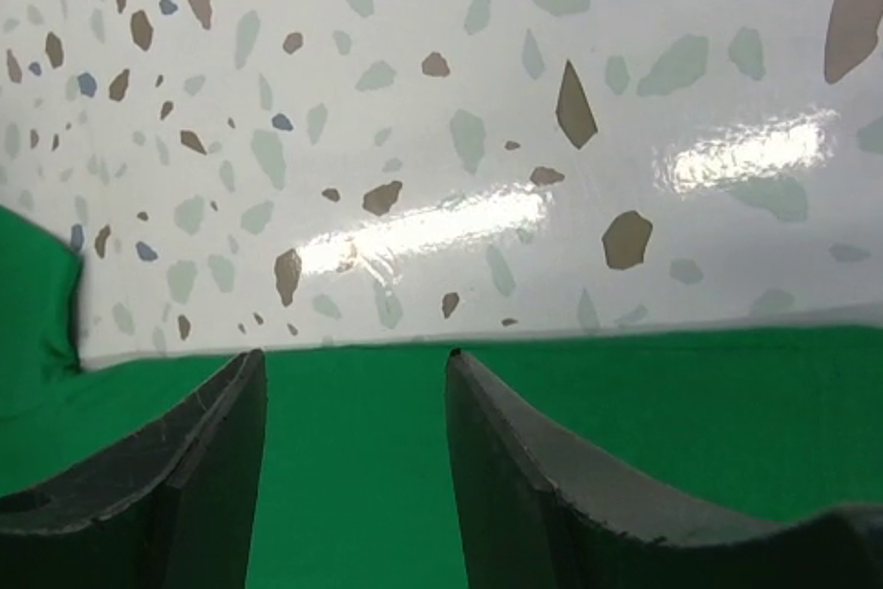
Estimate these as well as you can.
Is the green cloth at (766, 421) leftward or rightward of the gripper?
right
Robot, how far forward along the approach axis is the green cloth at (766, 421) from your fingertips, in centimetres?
2.0 centimetres
